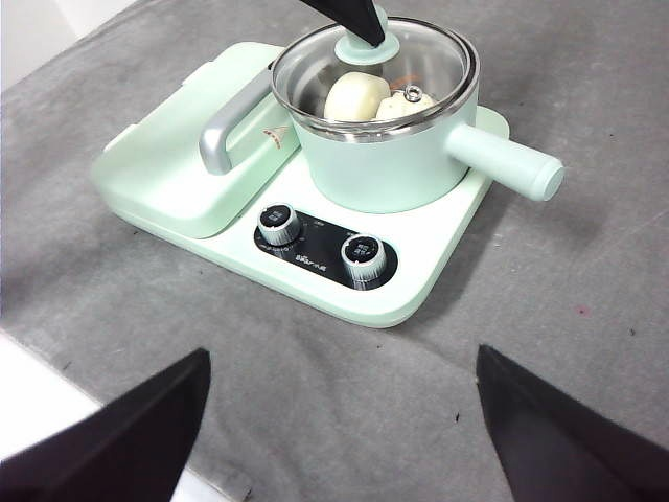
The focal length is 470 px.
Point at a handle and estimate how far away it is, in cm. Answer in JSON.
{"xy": [533, 173], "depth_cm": 31.1}
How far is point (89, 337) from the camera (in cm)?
44.8
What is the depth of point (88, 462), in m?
0.074
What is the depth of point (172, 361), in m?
0.415
